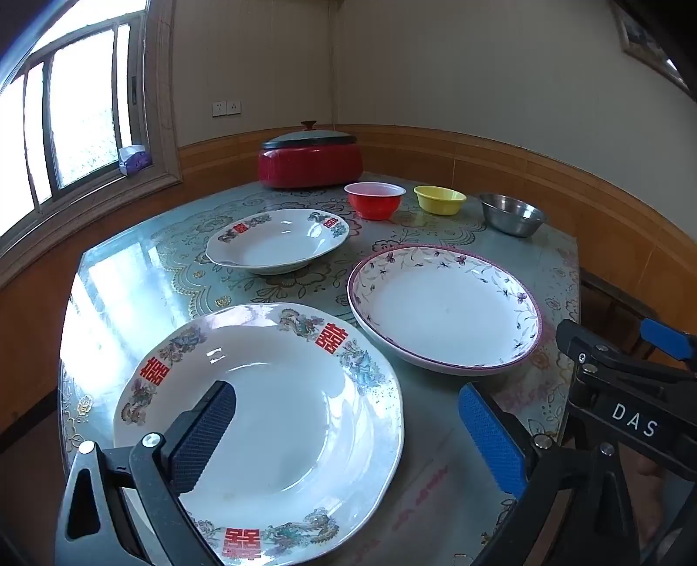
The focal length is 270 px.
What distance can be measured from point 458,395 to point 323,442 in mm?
114

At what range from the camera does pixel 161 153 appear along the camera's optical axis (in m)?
0.932

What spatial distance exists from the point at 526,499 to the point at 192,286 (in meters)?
0.389

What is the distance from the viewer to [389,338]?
0.237m

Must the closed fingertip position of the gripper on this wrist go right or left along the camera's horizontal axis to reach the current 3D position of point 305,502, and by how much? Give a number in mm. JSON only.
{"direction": "left", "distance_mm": 23}

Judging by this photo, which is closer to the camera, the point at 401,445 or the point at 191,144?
the point at 401,445

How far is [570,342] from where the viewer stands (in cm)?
10.7

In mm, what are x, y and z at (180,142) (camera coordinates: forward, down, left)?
(976, -820, 846)

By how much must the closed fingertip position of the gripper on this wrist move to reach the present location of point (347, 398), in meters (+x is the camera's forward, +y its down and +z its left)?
(0.042, 0.029, -0.001)

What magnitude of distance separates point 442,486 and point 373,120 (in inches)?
72.40

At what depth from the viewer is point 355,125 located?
153.2 cm

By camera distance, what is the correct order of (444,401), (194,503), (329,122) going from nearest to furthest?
1. (194,503)
2. (444,401)
3. (329,122)

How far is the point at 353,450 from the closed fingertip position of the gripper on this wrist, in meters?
0.056

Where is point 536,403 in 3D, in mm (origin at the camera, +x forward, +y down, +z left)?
(181, 88, -168)

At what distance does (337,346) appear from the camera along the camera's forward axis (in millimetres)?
197

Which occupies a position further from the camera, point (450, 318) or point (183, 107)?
point (183, 107)

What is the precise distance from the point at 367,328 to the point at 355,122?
1.815 meters

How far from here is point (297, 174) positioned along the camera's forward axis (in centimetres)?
65.0

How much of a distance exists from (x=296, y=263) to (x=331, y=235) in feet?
0.305

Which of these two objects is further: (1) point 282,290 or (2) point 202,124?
(2) point 202,124

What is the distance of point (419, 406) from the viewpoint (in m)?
0.192

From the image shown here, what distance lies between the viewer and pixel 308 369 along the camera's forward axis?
0.200 meters

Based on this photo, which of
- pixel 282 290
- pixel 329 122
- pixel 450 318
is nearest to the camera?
pixel 450 318

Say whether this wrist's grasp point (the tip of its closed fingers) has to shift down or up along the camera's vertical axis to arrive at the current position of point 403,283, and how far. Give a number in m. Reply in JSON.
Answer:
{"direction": "up", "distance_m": 0.058}

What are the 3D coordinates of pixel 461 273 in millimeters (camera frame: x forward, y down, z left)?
(323, -40, -149)

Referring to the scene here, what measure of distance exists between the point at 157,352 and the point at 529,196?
4.904 ft

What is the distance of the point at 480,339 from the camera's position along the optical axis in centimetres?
23.7
